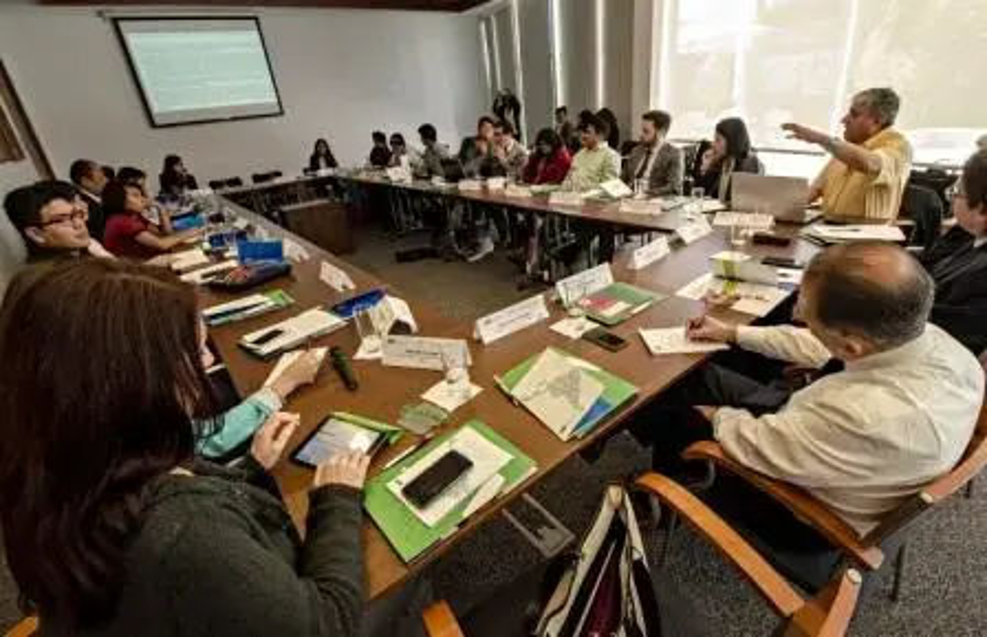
depth from camera for the name card at 424,353
A) 2.08 metres
B) 1.41 metres
C) 3.08 metres
B
From the viewpoint of this shot, is the open laptop at 772,197 under 4 metres away?
A) No
B) Yes
B
quick check: the green book at 406,519 or the notepad at 675,342 closer to cam?
A) the notepad
B) the green book
B
Which has the lower depth value, the tablet device or the spot at 591,243?
A) the tablet device
B) the spot at 591,243
A
What's the distance from my viewpoint to the spot at 981,197?
A) 1.45 metres
B) 0.86 metres
A
